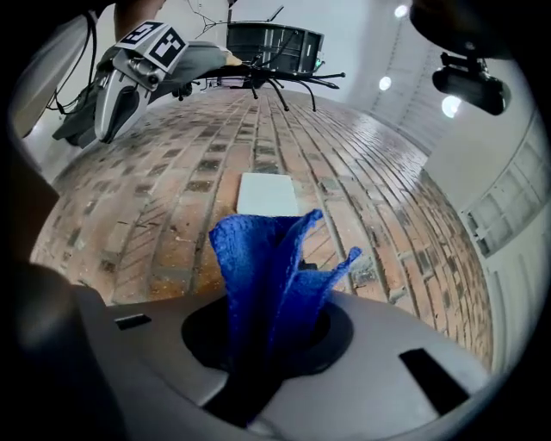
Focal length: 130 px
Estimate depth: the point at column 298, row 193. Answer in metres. I'd estimate 0.220 metres.
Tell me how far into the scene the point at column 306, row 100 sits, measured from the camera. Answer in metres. The camera is 1.269 metres from the point at column 306, row 100.
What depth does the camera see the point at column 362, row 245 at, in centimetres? It's about 17.4 centimetres away.
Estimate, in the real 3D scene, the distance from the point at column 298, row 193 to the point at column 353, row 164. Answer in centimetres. 24.2 centimetres or so.
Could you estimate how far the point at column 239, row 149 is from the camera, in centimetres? Roughly 29.1 centimetres from the viewpoint.
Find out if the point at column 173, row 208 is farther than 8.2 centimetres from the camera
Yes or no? yes
